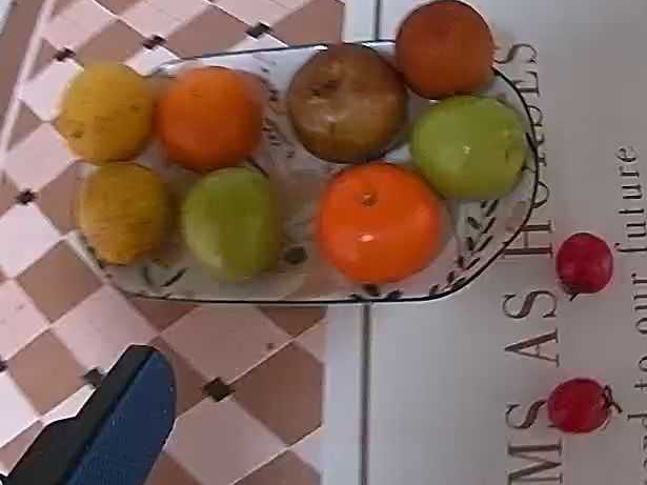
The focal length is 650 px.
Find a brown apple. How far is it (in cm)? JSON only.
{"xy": [347, 102], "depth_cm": 32.7}
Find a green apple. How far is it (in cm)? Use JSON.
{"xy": [464, 140], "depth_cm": 31.6}
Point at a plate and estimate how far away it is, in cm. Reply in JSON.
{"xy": [476, 225], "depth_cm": 34.6}
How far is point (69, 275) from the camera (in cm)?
37.0
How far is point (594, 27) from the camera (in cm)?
40.6
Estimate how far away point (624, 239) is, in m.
0.346
